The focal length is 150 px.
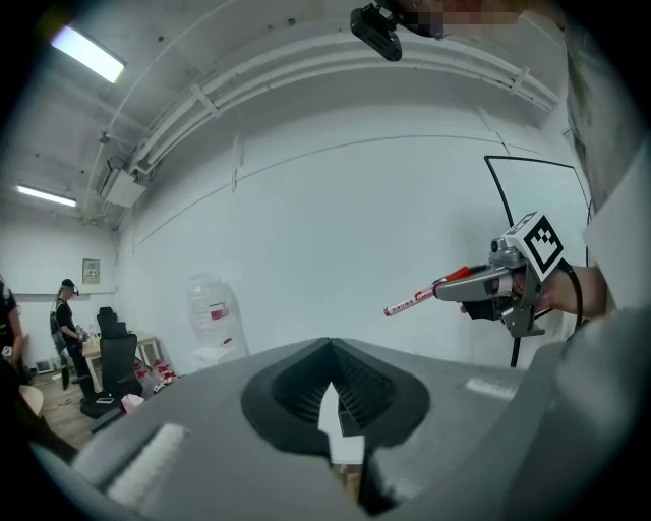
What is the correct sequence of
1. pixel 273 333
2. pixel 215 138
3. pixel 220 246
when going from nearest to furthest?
pixel 273 333 < pixel 220 246 < pixel 215 138

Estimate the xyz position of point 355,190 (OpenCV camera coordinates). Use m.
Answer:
(0.178, -0.443, 0.910)

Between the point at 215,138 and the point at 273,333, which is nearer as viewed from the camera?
the point at 273,333

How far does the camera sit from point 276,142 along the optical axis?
105.2cm

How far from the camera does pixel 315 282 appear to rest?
91.1 centimetres

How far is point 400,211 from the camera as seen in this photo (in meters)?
0.855

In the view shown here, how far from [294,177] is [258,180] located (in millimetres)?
296

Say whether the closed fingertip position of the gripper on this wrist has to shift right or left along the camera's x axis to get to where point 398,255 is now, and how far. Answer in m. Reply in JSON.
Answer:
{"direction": "right", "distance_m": 0.402}

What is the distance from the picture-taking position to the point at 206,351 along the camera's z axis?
0.767 m

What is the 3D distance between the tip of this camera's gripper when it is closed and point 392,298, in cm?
82.4

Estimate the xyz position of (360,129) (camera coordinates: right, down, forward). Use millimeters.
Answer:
(253, -997, 943)

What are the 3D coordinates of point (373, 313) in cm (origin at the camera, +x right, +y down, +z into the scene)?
(26.9, 30.8, 84.2)

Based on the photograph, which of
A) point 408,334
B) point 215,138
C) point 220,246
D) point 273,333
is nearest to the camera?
point 408,334

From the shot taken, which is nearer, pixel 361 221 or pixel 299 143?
pixel 361 221

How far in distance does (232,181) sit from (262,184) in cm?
32.6

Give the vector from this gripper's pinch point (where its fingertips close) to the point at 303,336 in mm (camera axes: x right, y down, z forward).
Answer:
(-156, 420, 788)

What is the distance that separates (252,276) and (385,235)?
89.2 centimetres

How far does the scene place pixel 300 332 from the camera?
2.966ft

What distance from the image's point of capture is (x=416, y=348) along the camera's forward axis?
77.9 centimetres

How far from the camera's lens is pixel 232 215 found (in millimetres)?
1050

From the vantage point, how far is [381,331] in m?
0.825

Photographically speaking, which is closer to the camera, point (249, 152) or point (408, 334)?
point (408, 334)

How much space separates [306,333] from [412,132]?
1.622 metres

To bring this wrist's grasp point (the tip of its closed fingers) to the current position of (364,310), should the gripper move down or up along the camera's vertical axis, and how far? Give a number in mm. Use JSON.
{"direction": "down", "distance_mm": 237}

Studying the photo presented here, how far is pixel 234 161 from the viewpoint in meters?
1.085

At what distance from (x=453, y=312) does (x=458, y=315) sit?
0.152 feet

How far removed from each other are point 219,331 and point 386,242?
119.6 cm
